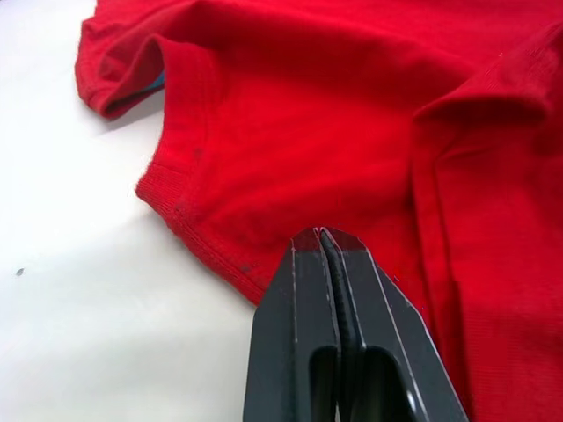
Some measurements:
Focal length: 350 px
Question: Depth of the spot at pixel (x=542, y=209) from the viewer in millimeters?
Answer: 98 mm.

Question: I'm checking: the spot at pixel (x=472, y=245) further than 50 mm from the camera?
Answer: Yes.

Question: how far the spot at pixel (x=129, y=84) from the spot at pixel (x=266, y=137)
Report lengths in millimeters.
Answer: 77 mm.

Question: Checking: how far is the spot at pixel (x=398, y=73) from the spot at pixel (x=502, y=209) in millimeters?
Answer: 59 mm.

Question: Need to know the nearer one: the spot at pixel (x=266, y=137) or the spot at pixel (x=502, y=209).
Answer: The spot at pixel (x=502, y=209).

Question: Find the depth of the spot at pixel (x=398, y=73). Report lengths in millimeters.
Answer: 123 mm.

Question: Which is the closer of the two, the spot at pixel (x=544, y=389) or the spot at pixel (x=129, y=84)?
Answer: The spot at pixel (x=544, y=389).

